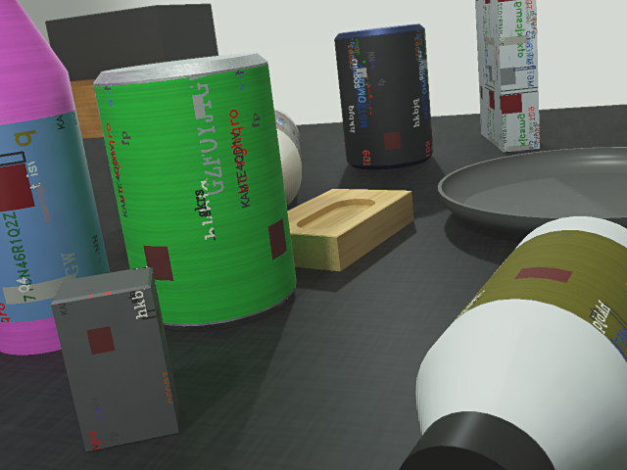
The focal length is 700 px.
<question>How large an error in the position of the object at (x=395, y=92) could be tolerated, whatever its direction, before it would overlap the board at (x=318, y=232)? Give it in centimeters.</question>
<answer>approx. 13.1 centimetres</answer>
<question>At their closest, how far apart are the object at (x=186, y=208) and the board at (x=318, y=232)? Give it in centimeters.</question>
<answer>approx. 1.3 centimetres</answer>
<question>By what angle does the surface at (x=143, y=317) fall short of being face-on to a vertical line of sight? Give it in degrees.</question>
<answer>approx. 90 degrees</answer>
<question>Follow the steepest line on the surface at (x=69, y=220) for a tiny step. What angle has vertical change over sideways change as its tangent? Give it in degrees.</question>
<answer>approx. 90 degrees</answer>
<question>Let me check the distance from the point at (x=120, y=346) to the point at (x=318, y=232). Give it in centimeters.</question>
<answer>approx. 16.1 centimetres</answer>
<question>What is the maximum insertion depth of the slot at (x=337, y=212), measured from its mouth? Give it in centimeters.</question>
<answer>approx. 0.4 centimetres</answer>
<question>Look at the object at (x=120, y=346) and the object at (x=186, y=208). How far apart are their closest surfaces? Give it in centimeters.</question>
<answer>approx. 5.7 centimetres</answer>
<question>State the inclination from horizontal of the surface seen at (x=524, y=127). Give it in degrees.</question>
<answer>approx. 90 degrees</answer>
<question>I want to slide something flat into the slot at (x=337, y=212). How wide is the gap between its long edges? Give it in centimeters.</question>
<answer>approx. 2.7 centimetres</answer>
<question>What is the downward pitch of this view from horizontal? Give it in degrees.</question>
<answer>approx. 17 degrees</answer>
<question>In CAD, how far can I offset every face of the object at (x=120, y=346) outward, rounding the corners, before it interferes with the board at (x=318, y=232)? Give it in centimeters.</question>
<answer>approx. 13.1 centimetres</answer>
